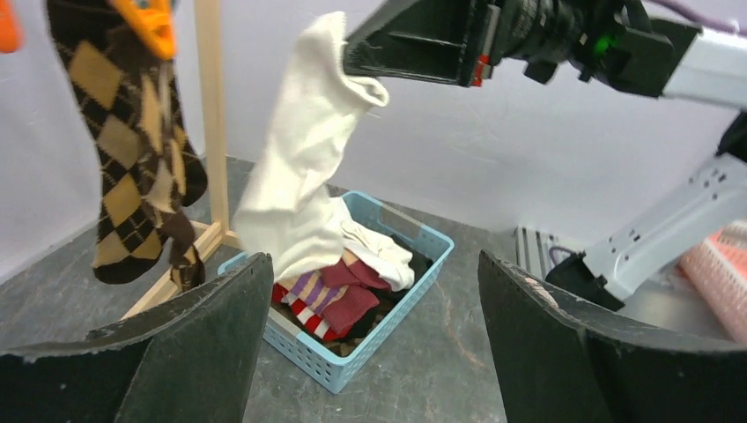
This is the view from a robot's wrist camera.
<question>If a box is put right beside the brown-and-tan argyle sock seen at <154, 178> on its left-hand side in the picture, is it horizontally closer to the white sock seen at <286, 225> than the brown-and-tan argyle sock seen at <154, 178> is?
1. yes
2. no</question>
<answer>2</answer>
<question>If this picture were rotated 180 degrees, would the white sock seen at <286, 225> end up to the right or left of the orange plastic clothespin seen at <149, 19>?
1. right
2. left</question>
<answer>2</answer>
